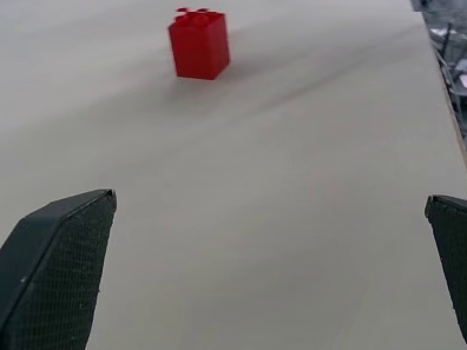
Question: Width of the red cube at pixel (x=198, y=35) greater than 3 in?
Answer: no

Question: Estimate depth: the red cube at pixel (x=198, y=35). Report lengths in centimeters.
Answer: roughly 31.9 cm

